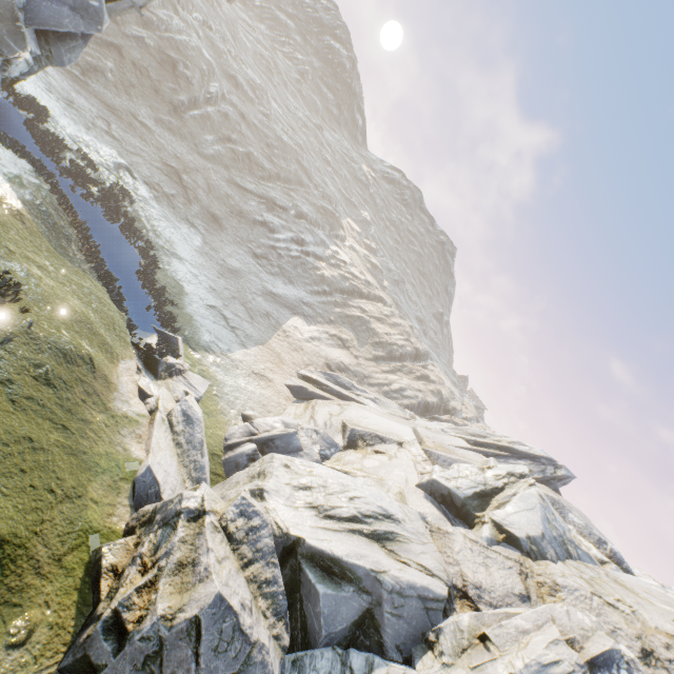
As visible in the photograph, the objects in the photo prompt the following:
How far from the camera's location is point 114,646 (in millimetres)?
4613

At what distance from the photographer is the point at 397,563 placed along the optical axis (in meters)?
8.64

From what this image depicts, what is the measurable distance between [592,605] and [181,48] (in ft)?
151

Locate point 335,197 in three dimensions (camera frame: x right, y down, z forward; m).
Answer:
(-0.27, -23.82, 57.53)

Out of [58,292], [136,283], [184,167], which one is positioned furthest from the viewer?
[184,167]

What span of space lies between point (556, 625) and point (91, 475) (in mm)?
10144

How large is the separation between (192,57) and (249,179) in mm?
11834

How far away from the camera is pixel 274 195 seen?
37.1 meters

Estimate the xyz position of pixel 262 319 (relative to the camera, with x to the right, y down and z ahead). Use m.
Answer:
(-5.33, -1.25, 24.17)

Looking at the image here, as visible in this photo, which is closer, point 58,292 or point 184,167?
point 58,292

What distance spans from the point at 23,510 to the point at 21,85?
69.4 feet

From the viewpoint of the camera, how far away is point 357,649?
718 cm

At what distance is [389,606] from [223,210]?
29150 mm

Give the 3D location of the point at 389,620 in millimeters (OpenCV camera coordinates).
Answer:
(1134, 6172, 7328)

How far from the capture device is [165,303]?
1534 cm

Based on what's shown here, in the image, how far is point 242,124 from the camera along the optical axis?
38250 mm

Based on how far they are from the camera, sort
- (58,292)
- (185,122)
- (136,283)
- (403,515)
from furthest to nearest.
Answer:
(185,122) → (136,283) → (403,515) → (58,292)

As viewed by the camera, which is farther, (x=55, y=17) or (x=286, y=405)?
(x=286, y=405)

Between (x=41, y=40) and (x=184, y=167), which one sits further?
(x=184, y=167)

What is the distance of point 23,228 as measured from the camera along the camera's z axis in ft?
30.2

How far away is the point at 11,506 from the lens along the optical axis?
4.89 meters

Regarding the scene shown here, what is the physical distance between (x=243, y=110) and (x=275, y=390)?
37.4 meters

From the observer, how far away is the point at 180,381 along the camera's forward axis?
12.6m
